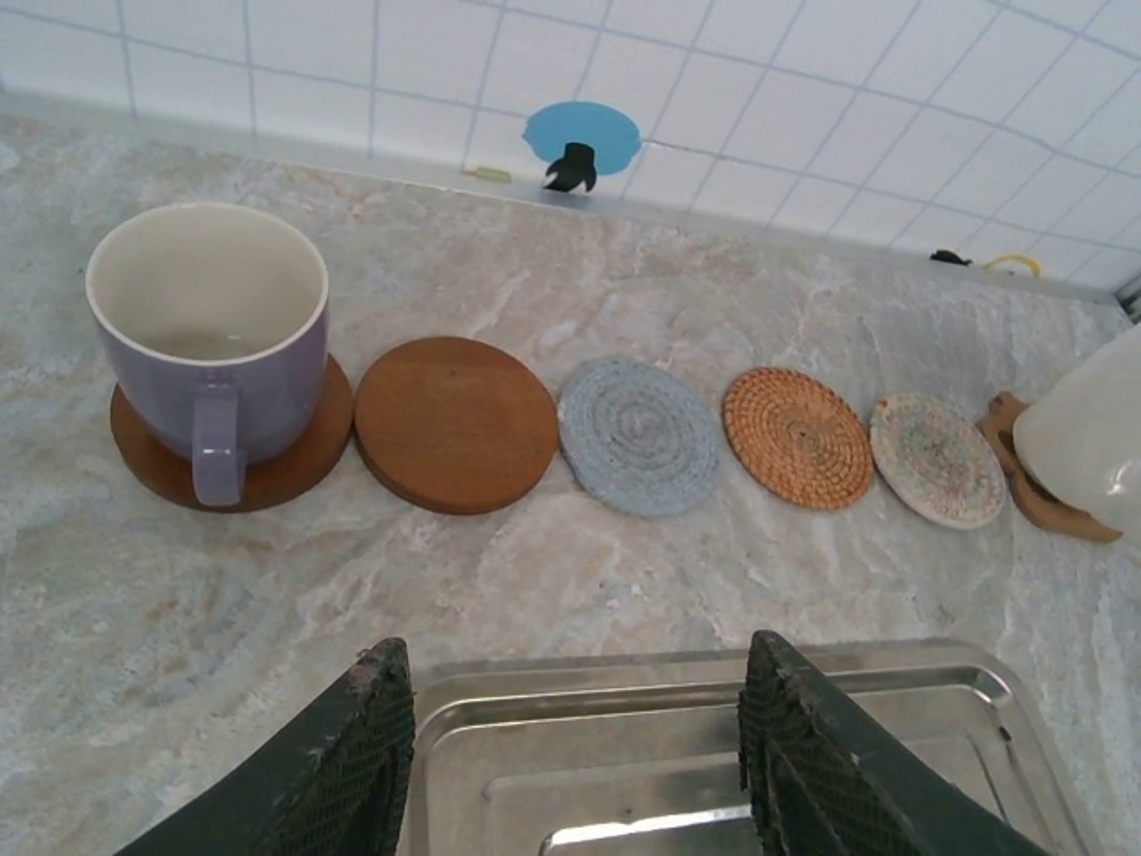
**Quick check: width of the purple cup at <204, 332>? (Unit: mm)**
Approximately 97 millimeters

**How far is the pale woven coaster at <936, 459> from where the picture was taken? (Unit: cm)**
Approximately 47.4 centimeters

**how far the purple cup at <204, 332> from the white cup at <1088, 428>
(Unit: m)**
Approximately 0.527 meters

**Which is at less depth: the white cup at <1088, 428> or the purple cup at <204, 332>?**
The purple cup

